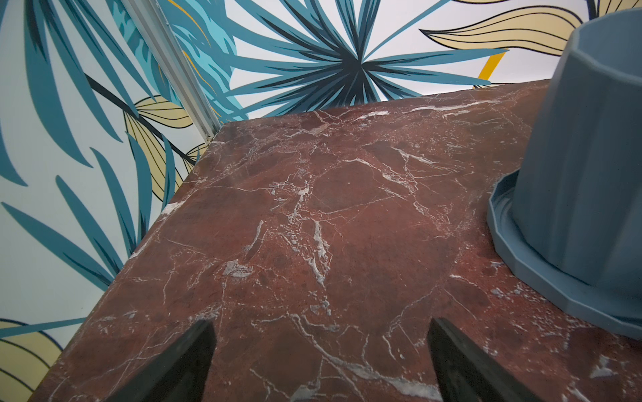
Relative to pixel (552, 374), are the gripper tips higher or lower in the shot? Higher
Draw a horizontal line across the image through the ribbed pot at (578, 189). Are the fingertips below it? Yes
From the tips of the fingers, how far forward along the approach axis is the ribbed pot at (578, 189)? Approx. 0.048 metres
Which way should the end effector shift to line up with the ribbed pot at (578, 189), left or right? Right
